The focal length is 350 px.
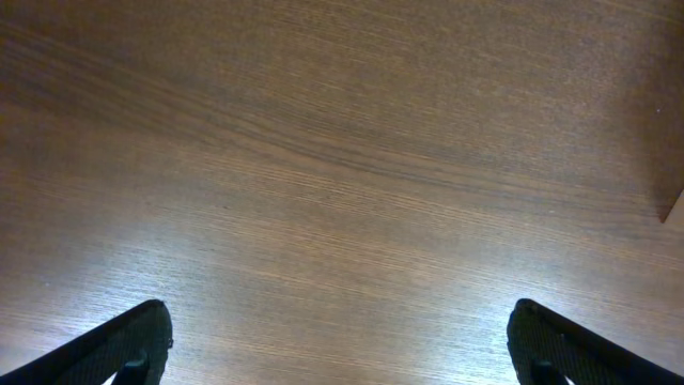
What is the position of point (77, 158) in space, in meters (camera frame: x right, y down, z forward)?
(-0.218, -0.029, 0.282)

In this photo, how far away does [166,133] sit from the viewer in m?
0.28

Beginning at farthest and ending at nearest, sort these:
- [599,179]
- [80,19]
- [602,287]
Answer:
[602,287], [599,179], [80,19]

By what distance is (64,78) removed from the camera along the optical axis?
0.881ft

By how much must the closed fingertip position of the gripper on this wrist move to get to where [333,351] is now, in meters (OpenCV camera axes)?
(-0.007, 0.112, 0.225)

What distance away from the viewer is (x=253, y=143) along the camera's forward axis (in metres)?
0.28

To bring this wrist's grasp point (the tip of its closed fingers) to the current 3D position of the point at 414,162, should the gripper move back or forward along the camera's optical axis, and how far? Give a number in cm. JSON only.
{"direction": "forward", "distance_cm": 18.9}

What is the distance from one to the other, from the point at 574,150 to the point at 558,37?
0.09m

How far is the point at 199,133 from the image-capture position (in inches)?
10.96

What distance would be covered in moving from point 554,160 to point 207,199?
11.40 inches

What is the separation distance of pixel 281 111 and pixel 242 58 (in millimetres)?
50

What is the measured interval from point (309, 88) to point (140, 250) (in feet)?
0.66

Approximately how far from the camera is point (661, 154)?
0.28 m

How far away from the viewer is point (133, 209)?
29.1cm

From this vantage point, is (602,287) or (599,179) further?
(602,287)

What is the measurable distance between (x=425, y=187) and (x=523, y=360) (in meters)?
0.21

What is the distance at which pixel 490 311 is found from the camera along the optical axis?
1.028ft

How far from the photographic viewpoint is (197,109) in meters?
0.27

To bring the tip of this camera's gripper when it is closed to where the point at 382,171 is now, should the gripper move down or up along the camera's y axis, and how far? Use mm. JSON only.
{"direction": "up", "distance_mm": 52}

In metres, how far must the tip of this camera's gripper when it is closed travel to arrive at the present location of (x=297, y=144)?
0.20

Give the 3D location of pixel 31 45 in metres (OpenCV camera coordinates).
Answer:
(-0.239, -0.113, 0.263)

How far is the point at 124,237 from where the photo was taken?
11.66 inches

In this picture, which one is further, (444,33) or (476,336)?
(476,336)

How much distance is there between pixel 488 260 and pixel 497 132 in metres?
0.11

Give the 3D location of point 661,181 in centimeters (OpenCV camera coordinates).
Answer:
(26.8, -1.0, 28.9)

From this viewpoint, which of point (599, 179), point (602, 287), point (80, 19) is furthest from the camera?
point (602, 287)

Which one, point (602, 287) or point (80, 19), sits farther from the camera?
point (602, 287)
